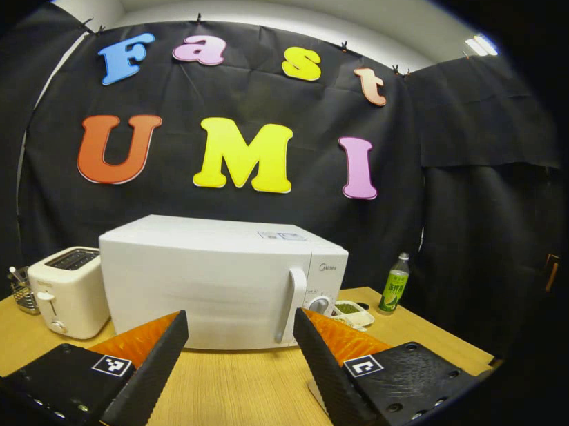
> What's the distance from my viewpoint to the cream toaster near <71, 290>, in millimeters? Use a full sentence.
From the lens, the cream toaster near <71, 290> is about 188 mm away.
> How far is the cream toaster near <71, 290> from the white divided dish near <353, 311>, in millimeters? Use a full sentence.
The estimated distance from the white divided dish near <353, 311> to the cream toaster near <71, 290> is 620 mm.
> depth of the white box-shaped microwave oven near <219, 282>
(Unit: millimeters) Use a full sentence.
The camera's distance to the white box-shaped microwave oven near <219, 282> comes out to 283 mm.
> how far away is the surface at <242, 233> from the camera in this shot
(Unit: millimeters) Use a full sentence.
The depth at the surface at <242, 233> is 399 mm.
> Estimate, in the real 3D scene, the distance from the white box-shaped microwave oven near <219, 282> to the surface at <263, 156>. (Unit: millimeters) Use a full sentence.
Between the white box-shaped microwave oven near <219, 282> and the surface at <263, 156>, the distance is 548 mm.
